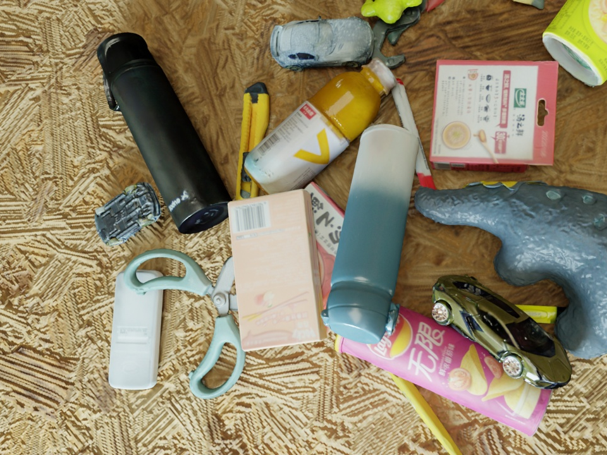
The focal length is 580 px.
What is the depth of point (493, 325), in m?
0.540
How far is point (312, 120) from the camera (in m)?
0.604
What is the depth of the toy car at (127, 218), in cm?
67.3
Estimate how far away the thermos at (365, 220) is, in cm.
57.4
